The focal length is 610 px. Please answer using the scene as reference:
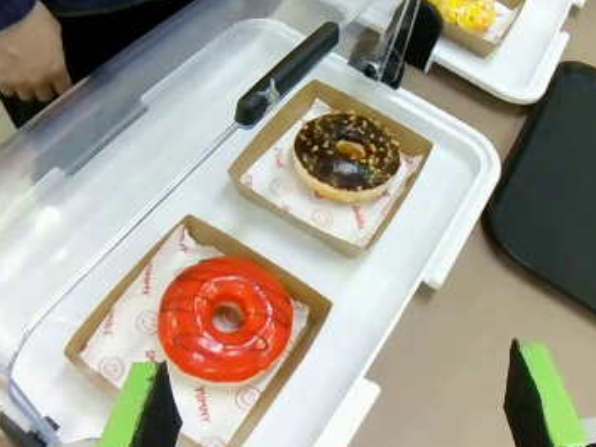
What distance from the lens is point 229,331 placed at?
422 millimetres

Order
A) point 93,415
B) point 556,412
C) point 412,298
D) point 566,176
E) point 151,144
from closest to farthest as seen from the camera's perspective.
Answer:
point 556,412 → point 93,415 → point 412,298 → point 151,144 → point 566,176

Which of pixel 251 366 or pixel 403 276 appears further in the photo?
pixel 403 276

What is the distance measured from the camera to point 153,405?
122 mm

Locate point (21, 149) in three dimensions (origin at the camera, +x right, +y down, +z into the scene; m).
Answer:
(-0.202, -0.052, 0.415)

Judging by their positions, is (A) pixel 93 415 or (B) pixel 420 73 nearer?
(A) pixel 93 415

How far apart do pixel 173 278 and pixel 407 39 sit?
31.6 centimetres

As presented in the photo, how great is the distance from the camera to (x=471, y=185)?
1.795 ft

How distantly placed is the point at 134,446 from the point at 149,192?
0.412 meters

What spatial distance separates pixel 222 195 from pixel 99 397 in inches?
7.81

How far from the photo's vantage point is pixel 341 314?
465mm

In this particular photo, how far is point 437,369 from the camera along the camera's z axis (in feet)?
1.508

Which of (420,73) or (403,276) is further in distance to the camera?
(420,73)

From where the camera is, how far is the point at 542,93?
62.8cm

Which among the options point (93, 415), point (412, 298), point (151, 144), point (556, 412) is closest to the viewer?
point (556, 412)

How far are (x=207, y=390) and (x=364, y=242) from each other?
0.175 meters

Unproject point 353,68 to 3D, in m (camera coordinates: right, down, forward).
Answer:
(0.055, -0.153, 0.592)

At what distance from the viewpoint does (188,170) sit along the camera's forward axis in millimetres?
512

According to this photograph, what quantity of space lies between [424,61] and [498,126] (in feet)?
0.345

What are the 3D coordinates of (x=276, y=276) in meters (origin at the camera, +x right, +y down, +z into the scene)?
(-0.015, 0.039, 0.445)

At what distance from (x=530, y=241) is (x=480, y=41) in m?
0.252

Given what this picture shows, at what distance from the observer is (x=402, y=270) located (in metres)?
0.495

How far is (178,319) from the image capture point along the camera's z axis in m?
0.405
